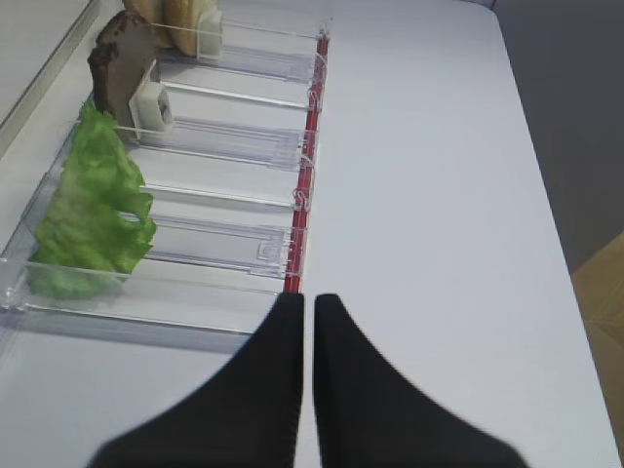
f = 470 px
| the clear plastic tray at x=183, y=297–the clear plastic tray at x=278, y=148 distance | 6.0 in |
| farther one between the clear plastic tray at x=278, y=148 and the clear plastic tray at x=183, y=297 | the clear plastic tray at x=278, y=148 |
